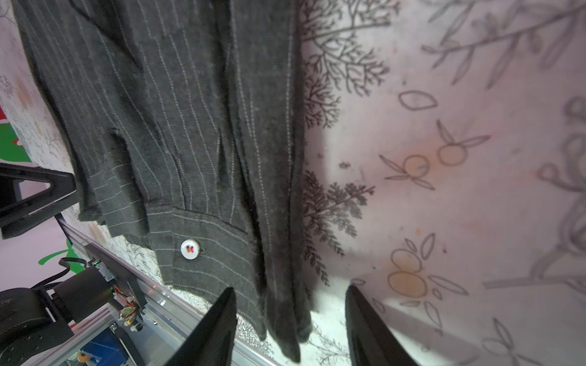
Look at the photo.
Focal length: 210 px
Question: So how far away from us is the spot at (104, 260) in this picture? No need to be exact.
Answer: 34 centimeters

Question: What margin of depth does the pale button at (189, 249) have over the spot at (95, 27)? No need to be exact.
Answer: 4 centimeters

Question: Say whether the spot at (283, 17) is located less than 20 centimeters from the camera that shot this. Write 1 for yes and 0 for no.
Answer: 1

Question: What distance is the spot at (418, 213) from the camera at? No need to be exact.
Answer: 7 centimeters

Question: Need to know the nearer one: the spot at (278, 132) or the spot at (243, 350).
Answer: the spot at (278, 132)

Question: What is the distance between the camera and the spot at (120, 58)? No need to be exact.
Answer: 10 centimeters

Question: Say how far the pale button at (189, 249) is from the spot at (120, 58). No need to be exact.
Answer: 10 centimeters

